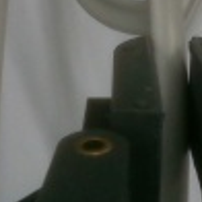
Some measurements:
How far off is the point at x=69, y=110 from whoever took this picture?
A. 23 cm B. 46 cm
A.
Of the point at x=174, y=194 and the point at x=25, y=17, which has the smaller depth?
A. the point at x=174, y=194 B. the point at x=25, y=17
A.
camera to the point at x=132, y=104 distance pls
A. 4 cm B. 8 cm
B.
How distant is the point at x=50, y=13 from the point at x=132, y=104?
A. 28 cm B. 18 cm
B.
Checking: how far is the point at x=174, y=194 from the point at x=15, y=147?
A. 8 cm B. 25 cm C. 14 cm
C.
